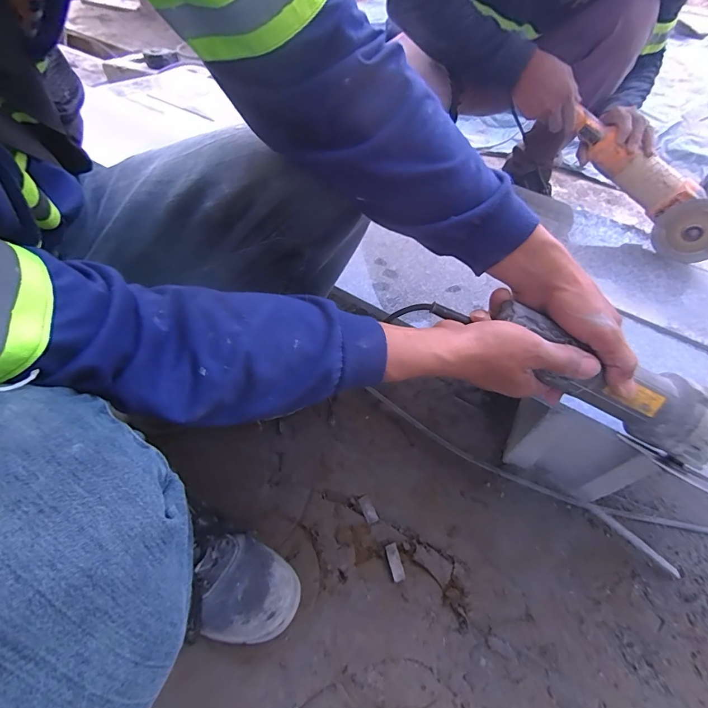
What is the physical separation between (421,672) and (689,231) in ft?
2.533

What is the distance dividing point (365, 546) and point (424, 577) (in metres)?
0.089

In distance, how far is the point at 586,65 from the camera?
0.703 metres

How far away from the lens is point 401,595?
0.505 m

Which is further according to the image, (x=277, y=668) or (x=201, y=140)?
(x=277, y=668)

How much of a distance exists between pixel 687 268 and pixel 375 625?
2.480 ft

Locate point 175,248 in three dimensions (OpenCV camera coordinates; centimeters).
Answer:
(-17.2, -10.1, 36.4)

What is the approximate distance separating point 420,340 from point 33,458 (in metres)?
0.269

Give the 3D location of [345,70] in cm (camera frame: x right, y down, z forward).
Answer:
(-0.6, -20.9, 28.0)

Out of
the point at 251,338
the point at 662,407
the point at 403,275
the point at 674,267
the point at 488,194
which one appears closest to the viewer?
the point at 251,338

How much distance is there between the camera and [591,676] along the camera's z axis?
1.531 feet

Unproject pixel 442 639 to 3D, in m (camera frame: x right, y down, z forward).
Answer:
(0.113, 0.367, 0.488)

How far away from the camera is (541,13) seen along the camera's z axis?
689 millimetres

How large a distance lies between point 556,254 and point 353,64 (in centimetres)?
22.8

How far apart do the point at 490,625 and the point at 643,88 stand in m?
1.003

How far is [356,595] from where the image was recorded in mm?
500

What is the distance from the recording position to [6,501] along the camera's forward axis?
0.107 metres

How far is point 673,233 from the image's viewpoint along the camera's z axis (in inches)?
25.33

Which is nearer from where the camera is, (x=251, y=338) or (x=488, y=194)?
(x=251, y=338)

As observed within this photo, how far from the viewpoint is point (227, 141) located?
1.243 ft

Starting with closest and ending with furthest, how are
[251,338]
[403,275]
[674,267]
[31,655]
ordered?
[31,655] < [251,338] < [403,275] < [674,267]

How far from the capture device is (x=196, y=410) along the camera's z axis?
0.857 ft
